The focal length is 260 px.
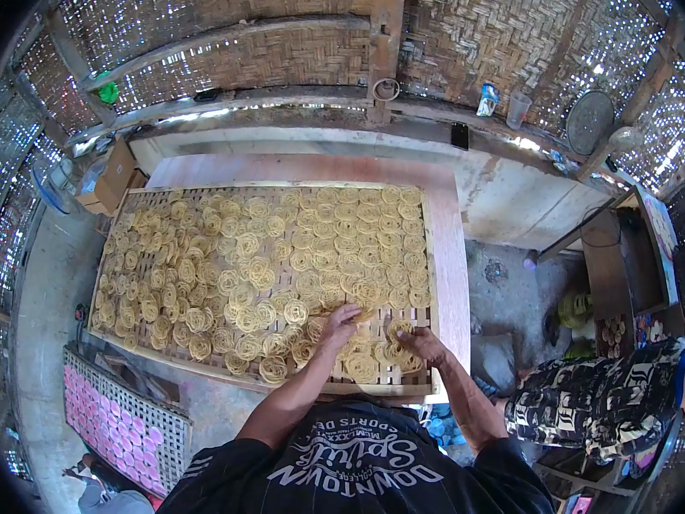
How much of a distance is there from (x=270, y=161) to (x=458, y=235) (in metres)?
0.659

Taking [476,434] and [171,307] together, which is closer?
[476,434]

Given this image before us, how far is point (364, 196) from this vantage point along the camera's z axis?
30.37 inches

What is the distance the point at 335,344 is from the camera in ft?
1.661

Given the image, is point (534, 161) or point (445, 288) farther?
point (534, 161)

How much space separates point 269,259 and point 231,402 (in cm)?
96.3

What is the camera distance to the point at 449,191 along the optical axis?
786 millimetres

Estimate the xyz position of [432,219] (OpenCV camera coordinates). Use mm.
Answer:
(269, -113, 751)

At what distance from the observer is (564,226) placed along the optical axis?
108.2 centimetres

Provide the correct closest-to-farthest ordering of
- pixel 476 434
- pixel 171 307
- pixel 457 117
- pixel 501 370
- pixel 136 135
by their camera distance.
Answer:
pixel 476 434 → pixel 171 307 → pixel 457 117 → pixel 136 135 → pixel 501 370

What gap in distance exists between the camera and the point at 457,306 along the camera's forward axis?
0.656 meters

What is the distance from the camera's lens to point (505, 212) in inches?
44.77

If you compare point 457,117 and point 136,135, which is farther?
point 136,135

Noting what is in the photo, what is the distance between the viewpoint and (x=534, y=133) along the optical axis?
0.705 meters

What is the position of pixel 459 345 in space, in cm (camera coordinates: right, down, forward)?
(30.4, 23.2, 61.3)

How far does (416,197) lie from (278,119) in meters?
0.564

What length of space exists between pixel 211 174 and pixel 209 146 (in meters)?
0.214

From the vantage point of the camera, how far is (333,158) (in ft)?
2.744

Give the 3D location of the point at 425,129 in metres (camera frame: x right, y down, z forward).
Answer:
(0.298, -0.465, 0.844)

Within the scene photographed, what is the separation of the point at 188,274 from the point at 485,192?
46.83 inches

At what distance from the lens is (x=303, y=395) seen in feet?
1.339

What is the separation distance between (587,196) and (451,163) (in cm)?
80.4

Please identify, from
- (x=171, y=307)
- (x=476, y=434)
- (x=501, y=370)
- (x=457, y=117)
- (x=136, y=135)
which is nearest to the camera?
(x=476, y=434)
